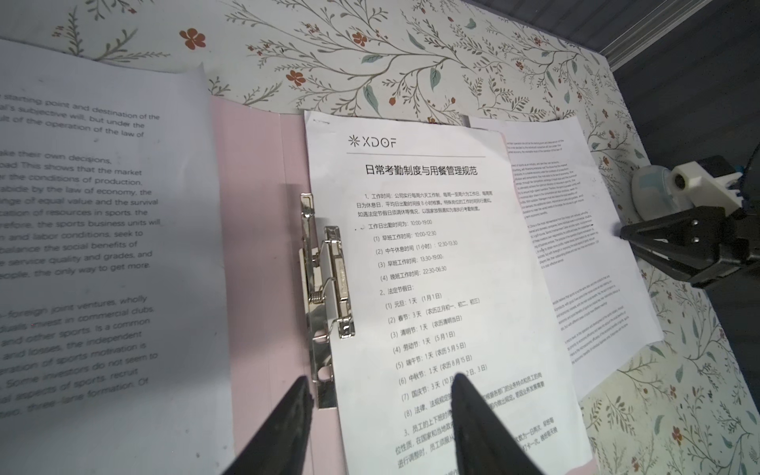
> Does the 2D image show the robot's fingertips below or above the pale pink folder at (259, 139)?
below
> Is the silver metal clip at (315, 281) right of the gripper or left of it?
left
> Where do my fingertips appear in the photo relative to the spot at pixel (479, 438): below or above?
above
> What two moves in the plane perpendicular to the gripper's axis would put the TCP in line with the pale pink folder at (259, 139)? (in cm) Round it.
9 left and 6 up
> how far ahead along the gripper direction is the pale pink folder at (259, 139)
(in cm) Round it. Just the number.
14
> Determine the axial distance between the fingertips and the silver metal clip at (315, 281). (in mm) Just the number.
89
